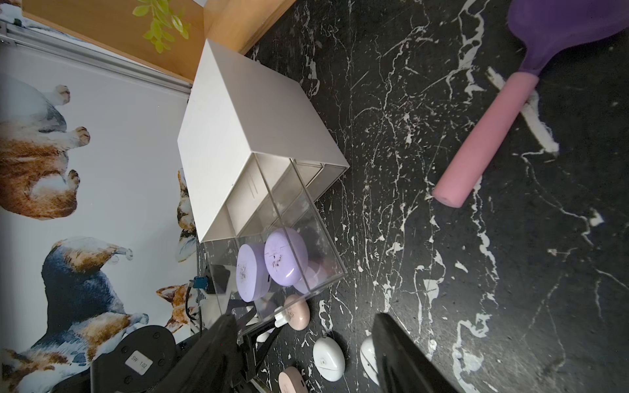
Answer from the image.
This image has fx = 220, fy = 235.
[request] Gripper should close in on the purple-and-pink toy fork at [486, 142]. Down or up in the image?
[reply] up
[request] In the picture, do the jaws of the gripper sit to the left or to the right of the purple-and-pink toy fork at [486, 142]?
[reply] left
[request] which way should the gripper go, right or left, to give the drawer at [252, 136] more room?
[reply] right
